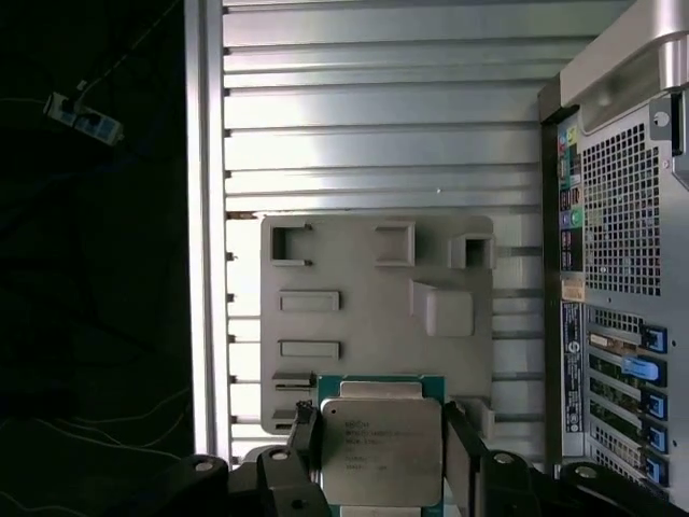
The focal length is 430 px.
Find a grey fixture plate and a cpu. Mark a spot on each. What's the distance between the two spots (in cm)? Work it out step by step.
Grey fixture plate: at (366, 281), depth ≈ 39.6 cm
Cpu: at (381, 452), depth ≈ 14.8 cm
Offset across the image ≈ 5.2 cm
Depth offset = 39.6 − 14.8 = 24.8 cm
Total distance = √(offset across the image² + depth offset²) = √(5.2² + 24.8²) = 25.3 cm
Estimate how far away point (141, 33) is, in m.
1.202
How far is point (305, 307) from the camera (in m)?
0.388
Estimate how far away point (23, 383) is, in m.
1.258
